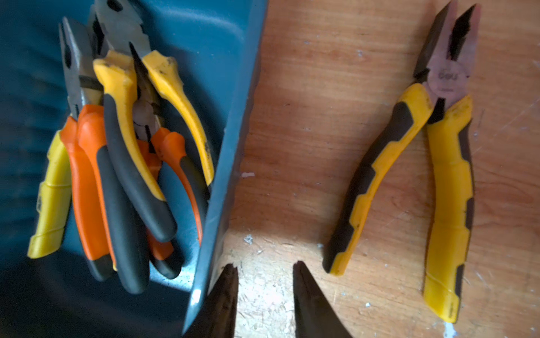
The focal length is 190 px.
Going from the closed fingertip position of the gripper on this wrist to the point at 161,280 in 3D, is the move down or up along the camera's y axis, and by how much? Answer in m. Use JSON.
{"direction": "down", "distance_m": 0.030}

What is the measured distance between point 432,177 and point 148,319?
0.732 ft

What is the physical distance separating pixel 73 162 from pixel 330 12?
7.57 inches

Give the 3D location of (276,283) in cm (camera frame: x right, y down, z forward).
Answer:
(0.9, 7.8, 13.5)

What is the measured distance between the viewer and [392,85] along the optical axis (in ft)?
0.419

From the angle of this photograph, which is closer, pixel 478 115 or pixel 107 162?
pixel 107 162

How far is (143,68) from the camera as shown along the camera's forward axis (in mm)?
128

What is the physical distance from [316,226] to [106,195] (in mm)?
126

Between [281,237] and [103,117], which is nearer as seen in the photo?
[103,117]

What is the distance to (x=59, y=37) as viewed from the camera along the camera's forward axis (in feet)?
0.461

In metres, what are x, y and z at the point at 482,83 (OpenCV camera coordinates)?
(0.140, -0.049, 0.121)

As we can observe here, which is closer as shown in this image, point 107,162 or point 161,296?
point 107,162

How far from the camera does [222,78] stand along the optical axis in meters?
0.139

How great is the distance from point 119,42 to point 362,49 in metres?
0.162

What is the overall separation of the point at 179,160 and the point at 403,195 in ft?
0.499

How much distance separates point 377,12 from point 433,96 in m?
0.066

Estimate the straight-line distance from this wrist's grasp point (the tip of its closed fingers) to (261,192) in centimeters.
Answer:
5.3

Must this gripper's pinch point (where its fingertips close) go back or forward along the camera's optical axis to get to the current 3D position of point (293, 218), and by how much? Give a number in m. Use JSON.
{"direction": "forward", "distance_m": 0.039}

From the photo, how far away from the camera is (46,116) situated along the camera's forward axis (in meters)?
0.144

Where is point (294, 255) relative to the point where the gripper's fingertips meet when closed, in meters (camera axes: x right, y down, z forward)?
(0.021, 0.009, 0.039)

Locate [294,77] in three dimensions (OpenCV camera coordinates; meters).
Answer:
(0.021, -0.059, 0.135)

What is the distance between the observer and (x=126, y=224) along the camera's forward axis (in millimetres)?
98

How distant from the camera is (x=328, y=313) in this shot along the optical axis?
6.4 cm

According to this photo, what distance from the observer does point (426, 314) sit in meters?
0.124

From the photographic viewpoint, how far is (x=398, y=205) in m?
0.127
